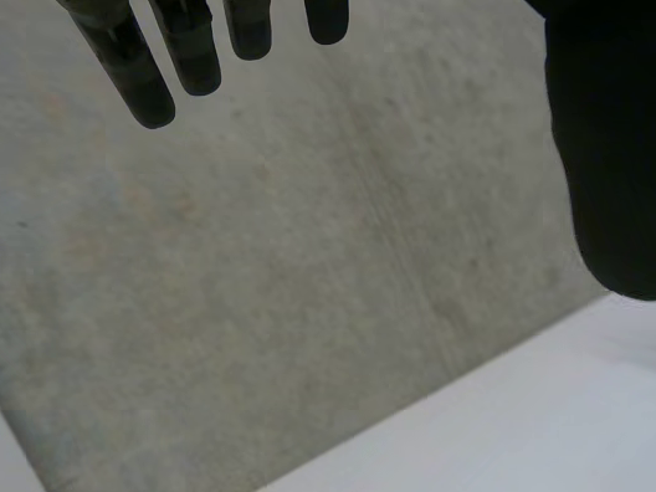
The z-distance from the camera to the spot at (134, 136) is 25.5 inches.
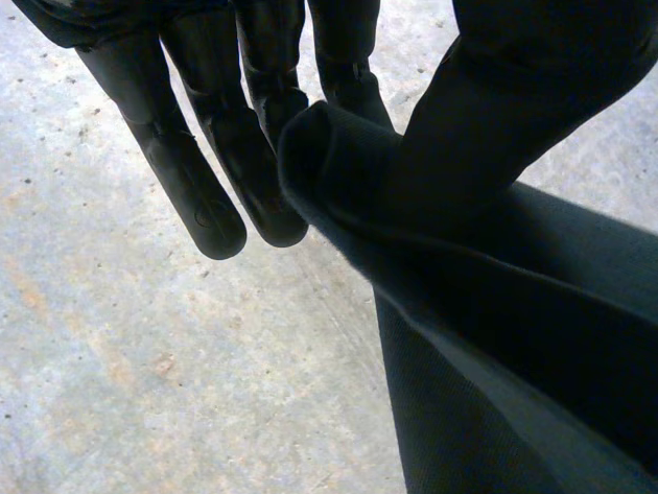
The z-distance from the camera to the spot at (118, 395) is 21.9 inches.
